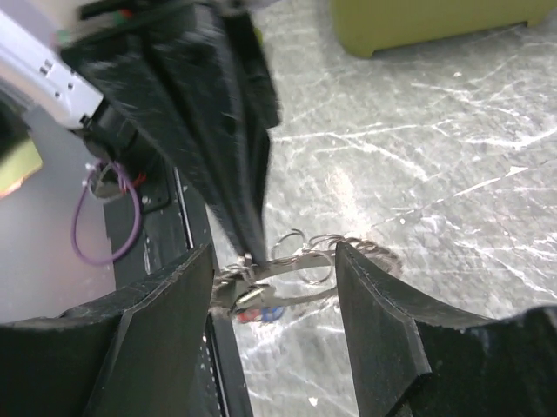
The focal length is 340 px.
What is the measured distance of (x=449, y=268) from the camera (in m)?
0.413

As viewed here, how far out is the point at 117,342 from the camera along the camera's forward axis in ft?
0.213

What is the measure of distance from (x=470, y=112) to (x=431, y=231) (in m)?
0.195

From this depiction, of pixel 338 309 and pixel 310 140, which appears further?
pixel 310 140

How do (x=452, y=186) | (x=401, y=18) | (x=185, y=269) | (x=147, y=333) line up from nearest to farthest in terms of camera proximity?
(x=147, y=333), (x=185, y=269), (x=452, y=186), (x=401, y=18)

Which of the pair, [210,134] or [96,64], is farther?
[210,134]

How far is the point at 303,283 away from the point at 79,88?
373 mm

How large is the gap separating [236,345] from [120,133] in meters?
0.323

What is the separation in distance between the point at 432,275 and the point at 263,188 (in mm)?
302

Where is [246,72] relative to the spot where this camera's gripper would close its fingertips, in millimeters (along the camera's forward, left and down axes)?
(15, 13, -83)

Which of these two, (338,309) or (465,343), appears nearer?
(465,343)

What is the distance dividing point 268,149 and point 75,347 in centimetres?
16.5

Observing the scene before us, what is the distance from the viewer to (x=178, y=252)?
19.63 inches

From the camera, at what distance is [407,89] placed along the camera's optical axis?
20.82 inches

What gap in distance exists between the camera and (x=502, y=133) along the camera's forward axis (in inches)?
18.42

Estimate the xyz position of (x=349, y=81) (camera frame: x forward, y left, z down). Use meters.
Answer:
(0.559, -0.106, -0.206)

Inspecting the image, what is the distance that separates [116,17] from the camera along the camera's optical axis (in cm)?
12.2

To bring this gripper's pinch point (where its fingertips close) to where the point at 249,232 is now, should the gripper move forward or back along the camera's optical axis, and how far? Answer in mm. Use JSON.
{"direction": "forward", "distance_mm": 25}

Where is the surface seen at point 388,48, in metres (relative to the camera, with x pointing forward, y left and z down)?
(0.568, -0.173, -0.265)

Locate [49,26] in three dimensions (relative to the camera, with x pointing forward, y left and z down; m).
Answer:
(0.395, 0.275, -0.211)

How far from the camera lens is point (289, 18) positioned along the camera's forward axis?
0.650m

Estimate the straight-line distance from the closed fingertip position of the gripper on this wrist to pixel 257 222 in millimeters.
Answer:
37

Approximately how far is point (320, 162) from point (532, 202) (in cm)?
27.7

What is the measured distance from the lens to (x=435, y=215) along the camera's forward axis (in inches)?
17.42

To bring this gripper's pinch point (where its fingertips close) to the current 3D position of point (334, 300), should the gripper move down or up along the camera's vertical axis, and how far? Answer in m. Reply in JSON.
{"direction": "down", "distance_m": 0.098}

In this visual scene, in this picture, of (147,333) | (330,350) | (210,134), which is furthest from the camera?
(330,350)

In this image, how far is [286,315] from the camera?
432 millimetres
